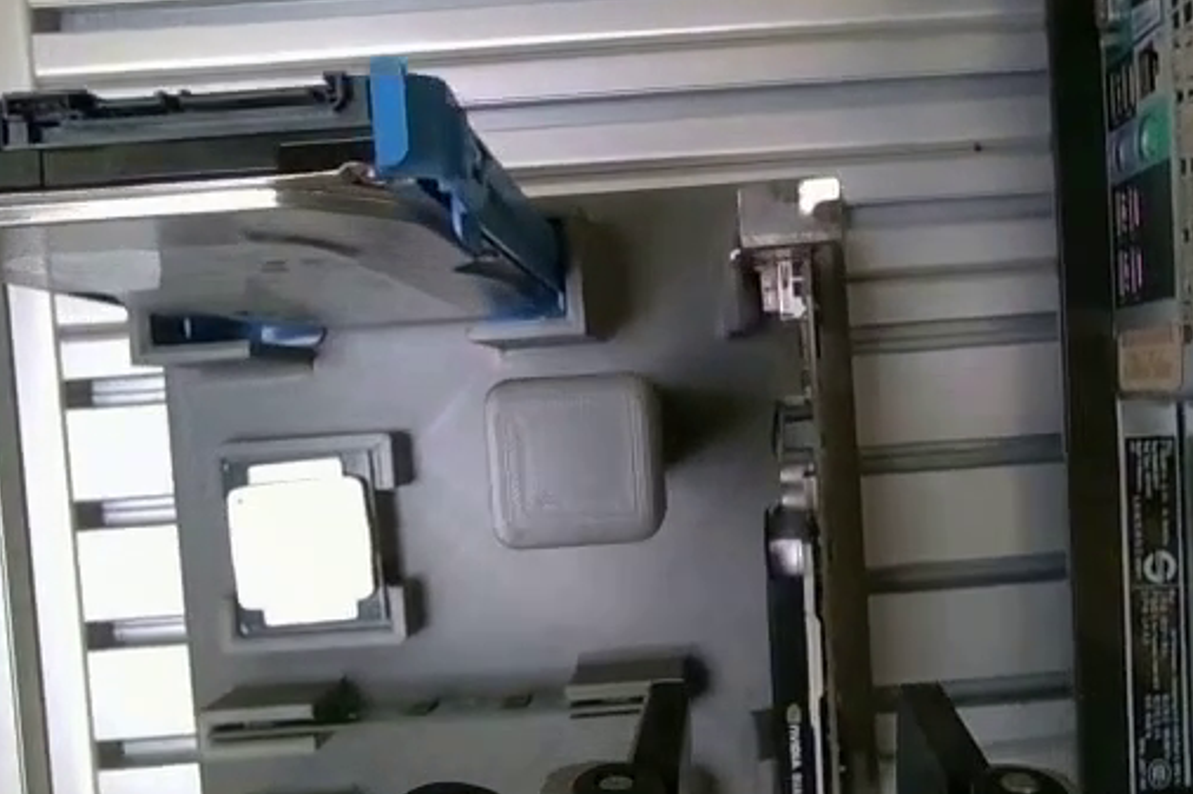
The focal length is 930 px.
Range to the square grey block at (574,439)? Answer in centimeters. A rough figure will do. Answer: 16 cm or so.
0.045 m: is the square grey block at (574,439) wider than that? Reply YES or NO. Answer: NO.
